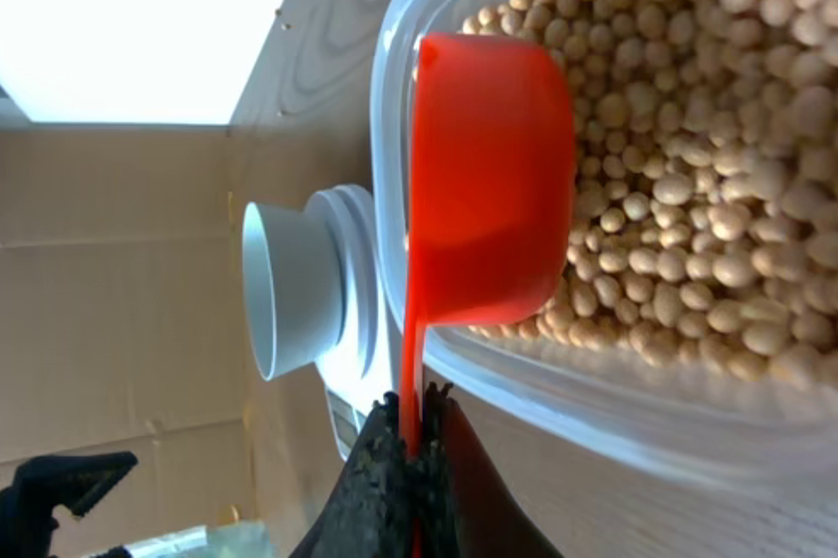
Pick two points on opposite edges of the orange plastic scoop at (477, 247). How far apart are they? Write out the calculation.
True size: about 2.9 cm
Endpoints: (408, 244), (566, 252)
Size in the image = sqrt((566 - 408)^2 + (252 - 244)^2) = 158 px
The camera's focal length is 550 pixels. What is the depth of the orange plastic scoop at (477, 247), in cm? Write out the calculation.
Depth = focal length * true size / size in the image = 550 * 2.9 / 158 = 10.1 cm
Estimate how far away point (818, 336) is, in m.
0.086
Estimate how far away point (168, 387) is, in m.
1.082
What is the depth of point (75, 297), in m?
1.017
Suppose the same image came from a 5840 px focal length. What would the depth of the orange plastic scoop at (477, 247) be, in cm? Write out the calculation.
Depth = focal length * true size / size in the image = 5840 * 2.9 / 158 = 107.2 cm
